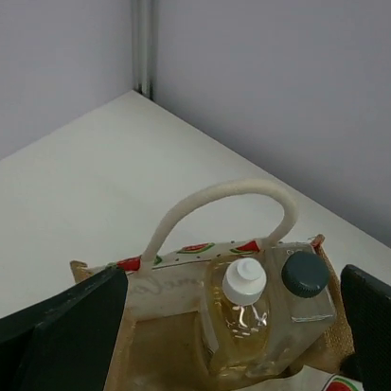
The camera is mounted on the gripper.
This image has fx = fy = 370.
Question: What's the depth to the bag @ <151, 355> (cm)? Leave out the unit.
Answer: 39.5

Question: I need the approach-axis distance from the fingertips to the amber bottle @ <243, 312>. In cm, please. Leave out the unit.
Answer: 5.4

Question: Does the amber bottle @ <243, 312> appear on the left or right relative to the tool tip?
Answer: right

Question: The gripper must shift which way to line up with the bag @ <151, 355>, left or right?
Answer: left

